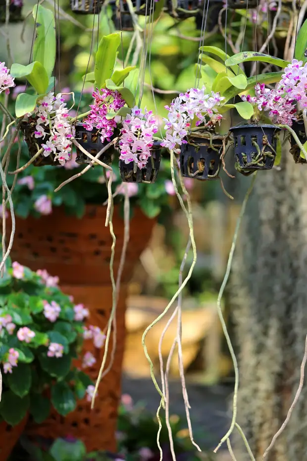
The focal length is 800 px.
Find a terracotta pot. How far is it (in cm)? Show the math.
Location: (79, 245)
Endpoints: (12, 248), (147, 241)
Span in the image = sqrt((147 - 12)^2 + (248 - 241)^2) = 135 px
Physical span ≈ 38.9 cm
Depth = focal length * physical span / span in the image = 800 * 38.9 / 135 = 230.5 cm
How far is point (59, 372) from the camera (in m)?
1.954
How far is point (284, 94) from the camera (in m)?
1.379
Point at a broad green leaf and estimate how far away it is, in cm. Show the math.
Location: (44, 38)
Endpoints: (41, 5), (48, 77)
Span in the image = sqrt((48 - 41)^2 + (77 - 5)^2) = 72 px
Physical span ≈ 13.1 cm
Depth = focal length * physical span / span in the image = 800 * 13.1 / 72 = 145.6 cm
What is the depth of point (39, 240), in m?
2.317
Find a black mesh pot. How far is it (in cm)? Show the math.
Location: (254, 146)
Endpoints: (247, 173), (260, 124)
Span in the image = sqrt((260 - 247)^2 + (173 - 124)^2) = 51 px
Physical span ≈ 8.7 cm
Depth = focal length * physical span / span in the image = 800 * 8.7 / 51 = 136.5 cm
